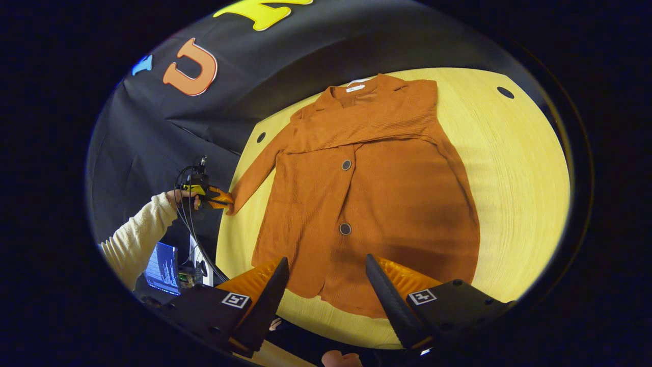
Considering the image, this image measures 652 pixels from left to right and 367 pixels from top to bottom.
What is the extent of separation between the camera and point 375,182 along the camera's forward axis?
258 millimetres

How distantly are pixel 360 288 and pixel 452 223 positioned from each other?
0.557ft

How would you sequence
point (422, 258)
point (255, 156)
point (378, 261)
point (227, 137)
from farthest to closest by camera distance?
point (227, 137)
point (255, 156)
point (422, 258)
point (378, 261)

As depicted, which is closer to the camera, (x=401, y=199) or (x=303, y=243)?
(x=401, y=199)

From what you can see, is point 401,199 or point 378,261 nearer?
point 378,261

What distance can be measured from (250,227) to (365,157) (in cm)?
36.9

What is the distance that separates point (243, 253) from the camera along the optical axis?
395mm

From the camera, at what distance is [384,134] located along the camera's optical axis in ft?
0.863

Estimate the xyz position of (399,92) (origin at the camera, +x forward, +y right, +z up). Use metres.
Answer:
(0.286, 0.165, 0.248)

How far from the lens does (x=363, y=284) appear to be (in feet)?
0.652

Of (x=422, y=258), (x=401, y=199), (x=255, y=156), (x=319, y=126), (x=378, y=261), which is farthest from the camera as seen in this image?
(x=255, y=156)

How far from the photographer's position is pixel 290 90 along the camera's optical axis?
1.520ft

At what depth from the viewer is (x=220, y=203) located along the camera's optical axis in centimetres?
47.6

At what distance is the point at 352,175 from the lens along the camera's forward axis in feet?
0.932

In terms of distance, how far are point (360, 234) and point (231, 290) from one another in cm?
20.1

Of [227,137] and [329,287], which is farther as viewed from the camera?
[227,137]

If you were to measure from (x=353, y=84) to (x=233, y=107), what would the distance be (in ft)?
1.565

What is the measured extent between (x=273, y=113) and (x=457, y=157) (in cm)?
70.2

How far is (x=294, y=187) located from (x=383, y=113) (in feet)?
0.858

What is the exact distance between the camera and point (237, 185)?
562mm

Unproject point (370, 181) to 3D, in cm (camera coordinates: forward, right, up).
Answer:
(26.3, 7.2, 1.1)

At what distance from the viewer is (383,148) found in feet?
0.894

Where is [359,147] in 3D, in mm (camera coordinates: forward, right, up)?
(300, 63, 88)
